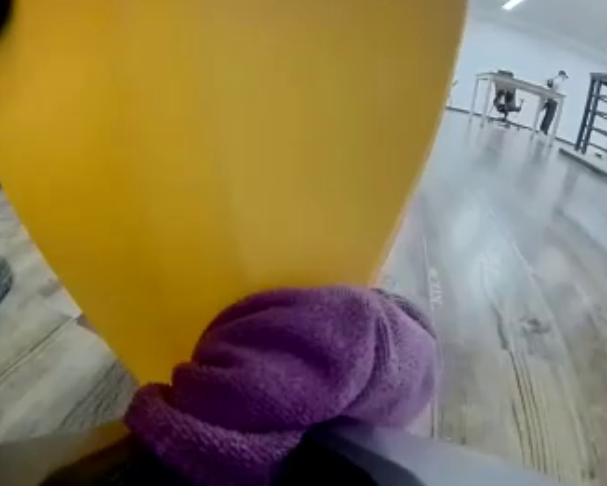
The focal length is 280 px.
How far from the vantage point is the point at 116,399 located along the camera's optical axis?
0.625 ft

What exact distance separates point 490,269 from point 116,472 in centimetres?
54.5

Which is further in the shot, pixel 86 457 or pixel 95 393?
pixel 95 393

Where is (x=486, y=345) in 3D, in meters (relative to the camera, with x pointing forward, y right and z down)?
(0.306, 0.221, 0.114)

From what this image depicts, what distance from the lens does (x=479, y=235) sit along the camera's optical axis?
0.56 meters

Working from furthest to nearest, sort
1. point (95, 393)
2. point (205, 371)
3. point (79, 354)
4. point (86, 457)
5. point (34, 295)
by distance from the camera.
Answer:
point (34, 295)
point (79, 354)
point (95, 393)
point (205, 371)
point (86, 457)

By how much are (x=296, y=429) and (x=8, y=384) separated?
1.048ft

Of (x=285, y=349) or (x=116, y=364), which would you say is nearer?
(x=285, y=349)

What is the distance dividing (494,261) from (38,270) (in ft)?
2.51

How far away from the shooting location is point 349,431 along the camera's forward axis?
0.243ft

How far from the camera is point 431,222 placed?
23.00 inches

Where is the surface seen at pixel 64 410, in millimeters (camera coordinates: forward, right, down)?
(166, -207, 150)

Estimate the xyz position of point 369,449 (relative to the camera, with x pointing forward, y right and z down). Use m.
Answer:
(0.064, 0.020, 0.053)

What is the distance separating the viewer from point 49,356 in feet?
0.68

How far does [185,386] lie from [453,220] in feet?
2.14

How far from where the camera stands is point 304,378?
0.08 metres

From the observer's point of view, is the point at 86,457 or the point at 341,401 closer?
the point at 86,457

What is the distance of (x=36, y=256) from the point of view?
348 mm

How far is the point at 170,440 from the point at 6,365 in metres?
0.32

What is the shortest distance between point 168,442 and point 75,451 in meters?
0.03

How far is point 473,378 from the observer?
265 mm

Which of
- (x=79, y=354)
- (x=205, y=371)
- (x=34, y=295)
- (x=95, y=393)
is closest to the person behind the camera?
(x=205, y=371)

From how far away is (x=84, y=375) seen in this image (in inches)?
7.94
